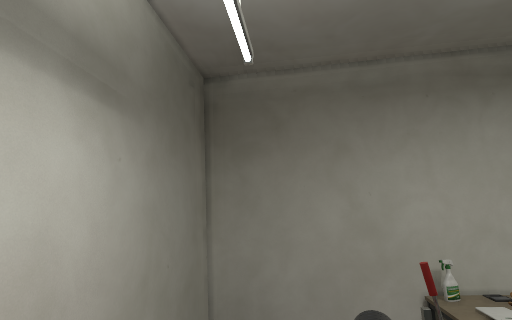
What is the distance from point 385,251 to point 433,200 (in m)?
0.528

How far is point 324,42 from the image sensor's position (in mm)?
2197

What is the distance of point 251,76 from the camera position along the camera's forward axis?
103.21 inches

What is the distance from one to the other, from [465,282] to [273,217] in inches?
56.78

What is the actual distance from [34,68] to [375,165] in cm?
219.0

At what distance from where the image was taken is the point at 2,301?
75.7cm

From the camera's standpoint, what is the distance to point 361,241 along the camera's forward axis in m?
2.286

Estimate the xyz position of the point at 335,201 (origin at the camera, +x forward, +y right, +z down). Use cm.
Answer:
(235.8, 62.4, 32.6)

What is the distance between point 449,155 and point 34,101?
8.403 ft

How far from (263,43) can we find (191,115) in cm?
75.1

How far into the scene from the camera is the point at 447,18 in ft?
6.502

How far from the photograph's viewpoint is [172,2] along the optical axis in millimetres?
1706

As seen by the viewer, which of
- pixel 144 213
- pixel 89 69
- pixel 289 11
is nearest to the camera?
pixel 89 69

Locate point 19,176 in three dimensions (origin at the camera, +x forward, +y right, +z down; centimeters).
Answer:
(82.8, -65.2, 4.5)

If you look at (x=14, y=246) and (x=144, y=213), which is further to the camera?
(x=144, y=213)

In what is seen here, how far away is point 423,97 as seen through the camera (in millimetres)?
2393

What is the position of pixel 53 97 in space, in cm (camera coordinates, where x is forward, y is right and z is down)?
(96.7, -65.1, -20.1)

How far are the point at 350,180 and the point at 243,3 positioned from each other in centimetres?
148.4

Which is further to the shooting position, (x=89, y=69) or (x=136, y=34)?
(x=136, y=34)

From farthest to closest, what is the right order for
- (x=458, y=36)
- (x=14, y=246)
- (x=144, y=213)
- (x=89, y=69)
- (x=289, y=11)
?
1. (x=458, y=36)
2. (x=289, y=11)
3. (x=144, y=213)
4. (x=89, y=69)
5. (x=14, y=246)

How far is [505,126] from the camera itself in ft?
7.466

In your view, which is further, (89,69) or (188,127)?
(188,127)

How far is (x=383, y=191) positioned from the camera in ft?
7.616
